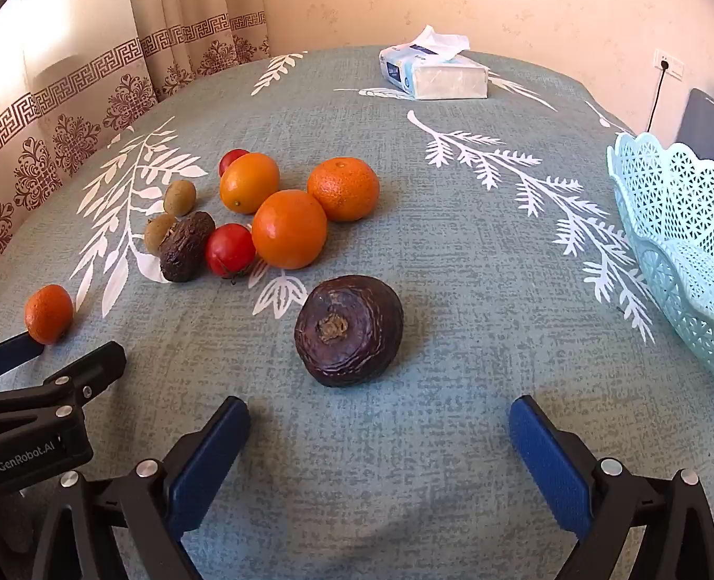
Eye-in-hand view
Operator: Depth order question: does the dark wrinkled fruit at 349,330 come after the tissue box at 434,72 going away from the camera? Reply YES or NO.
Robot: NO
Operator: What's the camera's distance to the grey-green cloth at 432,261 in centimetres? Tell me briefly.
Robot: From the lens, the grey-green cloth at 432,261 is about 15.2 cm away.
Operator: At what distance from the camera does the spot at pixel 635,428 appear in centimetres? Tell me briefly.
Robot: In this image, the depth of the spot at pixel 635,428 is roughly 8.5 cm.
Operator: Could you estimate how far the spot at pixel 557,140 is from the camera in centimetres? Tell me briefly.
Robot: The camera sees the spot at pixel 557,140 at a depth of 23.6 cm.
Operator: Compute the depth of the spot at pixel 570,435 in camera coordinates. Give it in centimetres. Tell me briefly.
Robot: The depth of the spot at pixel 570,435 is 7.1 cm.
